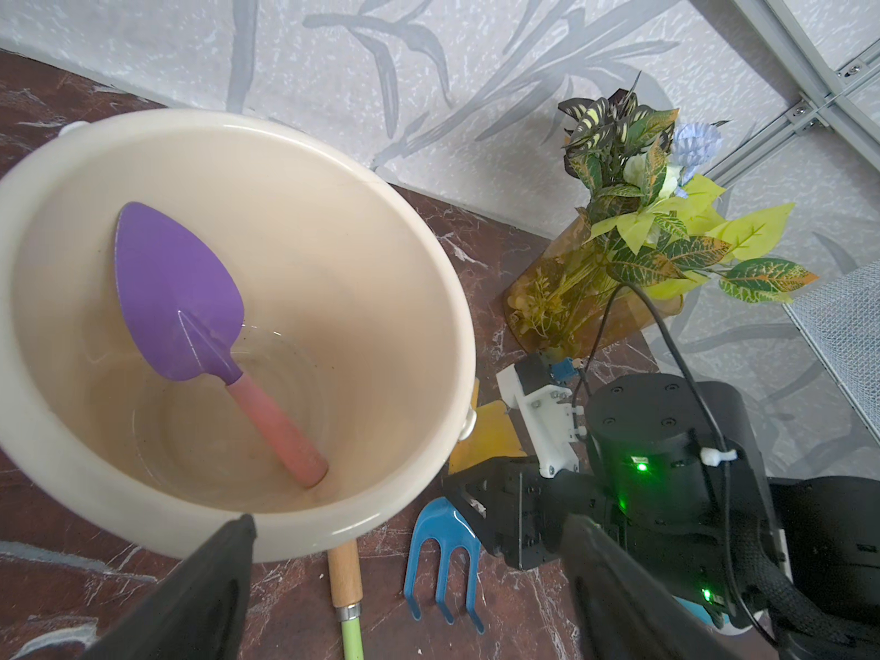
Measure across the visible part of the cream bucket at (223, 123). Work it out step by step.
Actual size ≈ 20.8 cm
Opposite edges: (114, 533), (309, 137)
Size in pixels = √((309 - 114)² + (533 - 137)²) = 441 px
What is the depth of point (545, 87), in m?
0.530
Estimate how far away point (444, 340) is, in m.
0.222
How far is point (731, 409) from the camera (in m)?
0.175
